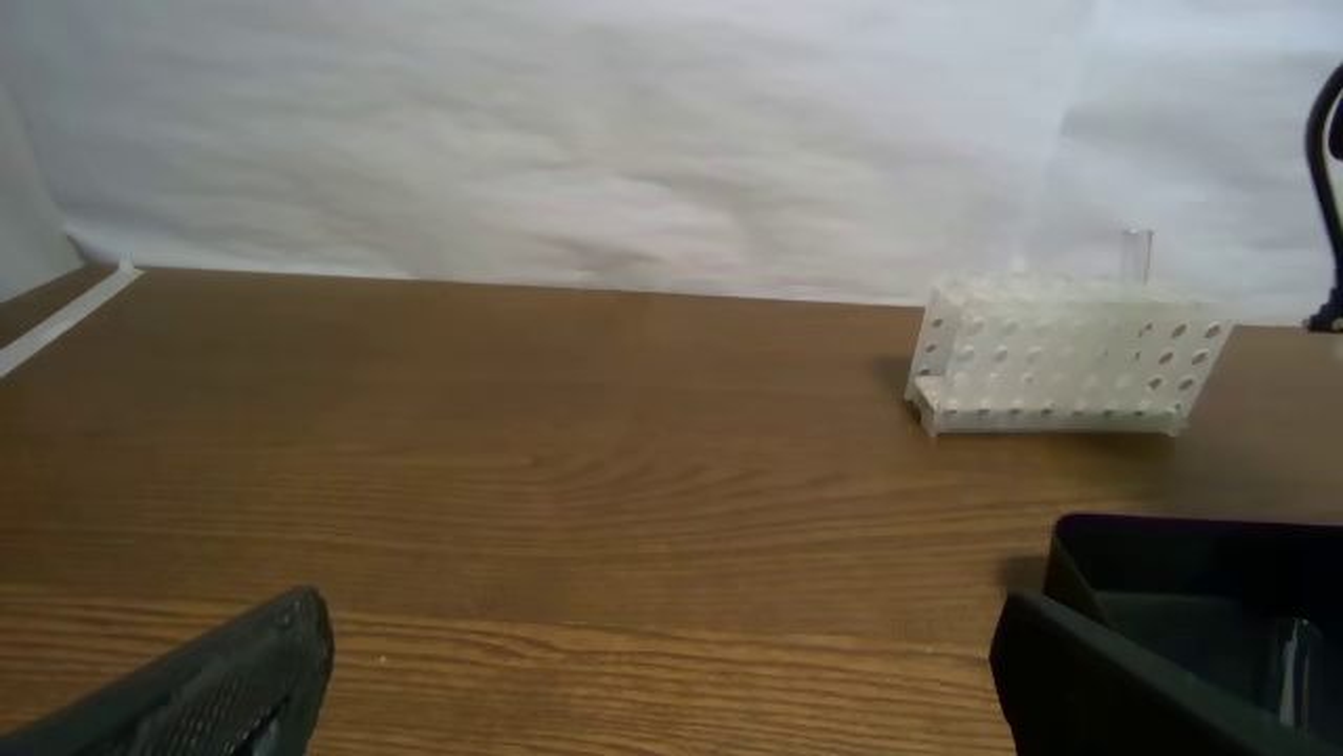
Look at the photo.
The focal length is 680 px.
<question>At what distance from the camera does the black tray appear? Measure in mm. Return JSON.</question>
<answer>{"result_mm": 331}</answer>
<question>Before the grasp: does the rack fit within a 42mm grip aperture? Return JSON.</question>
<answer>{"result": false}</answer>
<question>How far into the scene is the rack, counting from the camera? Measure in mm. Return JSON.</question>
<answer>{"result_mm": 435}</answer>
